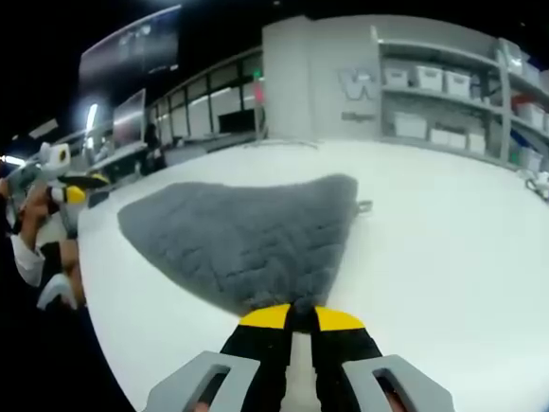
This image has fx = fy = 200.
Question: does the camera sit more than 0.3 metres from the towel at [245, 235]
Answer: No.

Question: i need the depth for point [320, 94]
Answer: 2.49 metres.

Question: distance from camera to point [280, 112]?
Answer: 2.71 metres.

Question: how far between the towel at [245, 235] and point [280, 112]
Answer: 2.90 metres.

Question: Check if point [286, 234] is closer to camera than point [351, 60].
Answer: Yes.

